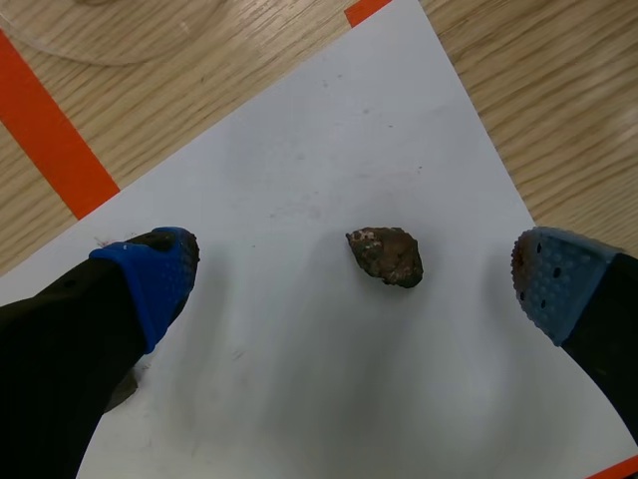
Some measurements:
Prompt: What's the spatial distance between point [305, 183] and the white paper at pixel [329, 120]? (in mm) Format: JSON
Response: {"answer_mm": 22}

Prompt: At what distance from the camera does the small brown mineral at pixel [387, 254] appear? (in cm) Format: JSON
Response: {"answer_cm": 12.1}

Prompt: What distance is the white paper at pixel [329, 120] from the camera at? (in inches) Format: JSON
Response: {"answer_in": 5.1}

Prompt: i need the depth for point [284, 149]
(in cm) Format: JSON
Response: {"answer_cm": 13.2}

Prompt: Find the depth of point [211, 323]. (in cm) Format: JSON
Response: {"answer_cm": 14.7}

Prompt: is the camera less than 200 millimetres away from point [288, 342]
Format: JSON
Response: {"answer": true}

